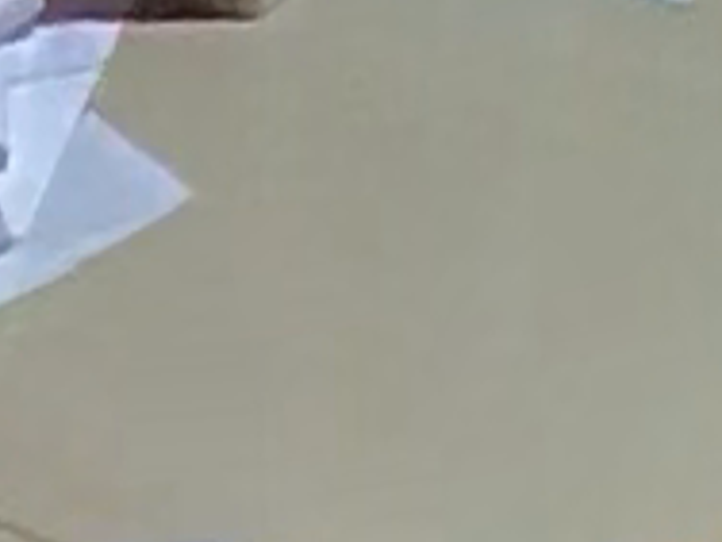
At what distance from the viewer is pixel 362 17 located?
2.660 ft

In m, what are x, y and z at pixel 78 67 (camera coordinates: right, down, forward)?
(-0.095, -0.069, 0.791)

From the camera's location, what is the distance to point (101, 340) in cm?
69.3

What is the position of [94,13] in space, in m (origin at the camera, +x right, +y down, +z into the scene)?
(-0.091, -0.088, 0.795)

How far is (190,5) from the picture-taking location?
32.27 inches

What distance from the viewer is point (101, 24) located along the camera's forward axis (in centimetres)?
79.1

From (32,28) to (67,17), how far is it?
0.50 inches

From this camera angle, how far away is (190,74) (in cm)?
78.4

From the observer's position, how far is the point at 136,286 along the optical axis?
2.337 ft

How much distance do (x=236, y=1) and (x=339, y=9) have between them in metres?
0.04

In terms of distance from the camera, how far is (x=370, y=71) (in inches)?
31.89

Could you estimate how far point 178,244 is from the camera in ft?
2.37

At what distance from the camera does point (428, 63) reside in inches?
32.25

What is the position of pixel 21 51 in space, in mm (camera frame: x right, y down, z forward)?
(-113, -73, 783)
